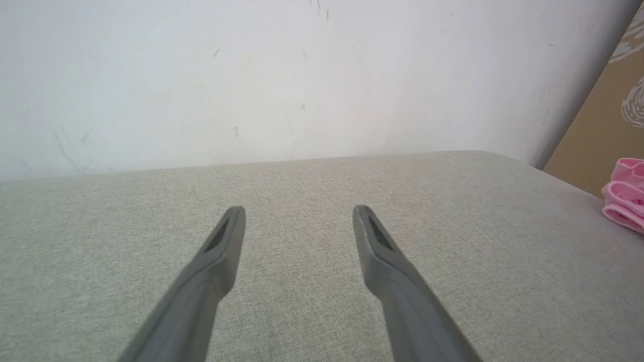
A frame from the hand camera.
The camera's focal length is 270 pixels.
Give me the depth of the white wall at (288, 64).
About 18 inches.

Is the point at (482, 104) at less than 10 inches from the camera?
No.

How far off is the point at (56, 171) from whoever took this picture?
About 16 inches.

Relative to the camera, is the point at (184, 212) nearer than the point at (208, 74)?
Yes.

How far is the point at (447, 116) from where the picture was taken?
About 27 inches.

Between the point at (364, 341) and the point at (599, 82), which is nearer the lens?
The point at (364, 341).

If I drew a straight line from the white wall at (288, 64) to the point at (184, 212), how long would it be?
About 13 inches.

